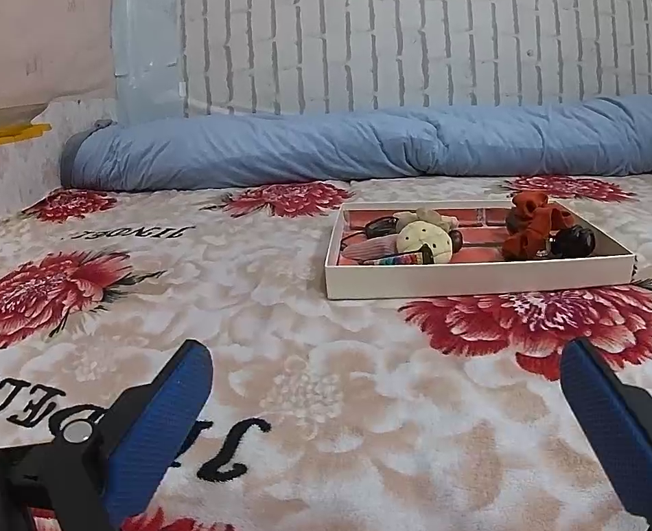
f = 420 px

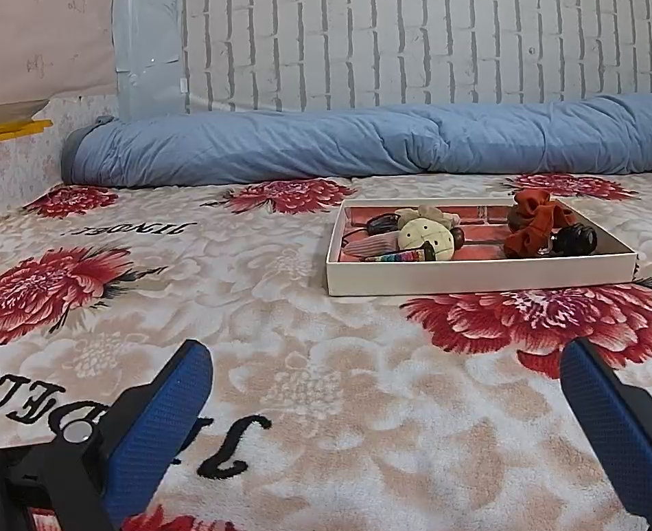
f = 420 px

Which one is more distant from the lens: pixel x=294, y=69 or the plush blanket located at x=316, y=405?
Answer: Pixel x=294, y=69
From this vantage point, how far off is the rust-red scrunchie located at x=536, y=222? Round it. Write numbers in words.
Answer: Seventeen inches
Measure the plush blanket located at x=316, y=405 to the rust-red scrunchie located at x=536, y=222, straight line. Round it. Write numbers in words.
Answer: Twelve inches
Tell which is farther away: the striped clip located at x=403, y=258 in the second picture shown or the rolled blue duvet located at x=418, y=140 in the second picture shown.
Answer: The rolled blue duvet
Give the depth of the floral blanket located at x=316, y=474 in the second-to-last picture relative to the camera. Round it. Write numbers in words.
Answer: Eight inches
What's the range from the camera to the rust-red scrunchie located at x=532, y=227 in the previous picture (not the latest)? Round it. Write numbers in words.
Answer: Seventeen inches
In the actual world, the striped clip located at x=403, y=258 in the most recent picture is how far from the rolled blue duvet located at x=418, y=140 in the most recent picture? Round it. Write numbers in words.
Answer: Twenty-three inches
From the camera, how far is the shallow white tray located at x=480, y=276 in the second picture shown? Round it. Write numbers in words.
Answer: Fifteen inches
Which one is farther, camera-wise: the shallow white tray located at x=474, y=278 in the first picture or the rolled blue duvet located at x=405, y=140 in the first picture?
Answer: The rolled blue duvet
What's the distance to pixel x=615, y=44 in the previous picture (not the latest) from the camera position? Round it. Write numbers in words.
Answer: Forty-three inches
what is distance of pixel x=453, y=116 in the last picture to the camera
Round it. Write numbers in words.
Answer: Thirty-eight inches
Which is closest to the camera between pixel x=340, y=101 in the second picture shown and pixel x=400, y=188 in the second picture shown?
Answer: Pixel x=400, y=188 in the second picture shown
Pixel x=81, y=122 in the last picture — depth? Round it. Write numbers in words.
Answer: Forty-two inches
